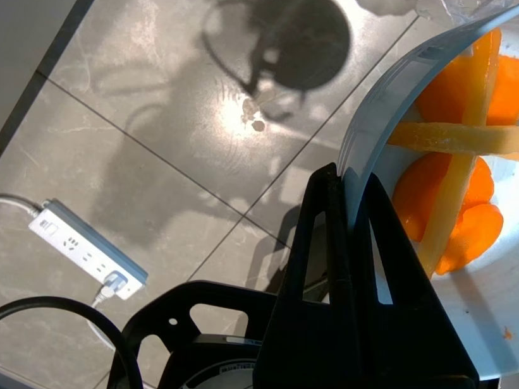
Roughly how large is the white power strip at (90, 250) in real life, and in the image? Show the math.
True size ≈ 20.6 cm
Edges: (41, 212), (139, 288)
Apparent size = √((139 - 41)² + (288 - 212)²) = 124 px
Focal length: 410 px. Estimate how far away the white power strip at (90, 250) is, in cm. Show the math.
Depth = focal length · true size / apparent size = 410 · 20.6 / 124 = 68.1 cm
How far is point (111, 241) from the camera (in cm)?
72.5
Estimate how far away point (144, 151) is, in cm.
66.4
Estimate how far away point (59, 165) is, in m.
0.664
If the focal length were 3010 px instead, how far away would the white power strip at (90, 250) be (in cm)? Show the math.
Depth = focal length · true size / apparent size = 3010 · 20.6 / 124 = 500.0 cm
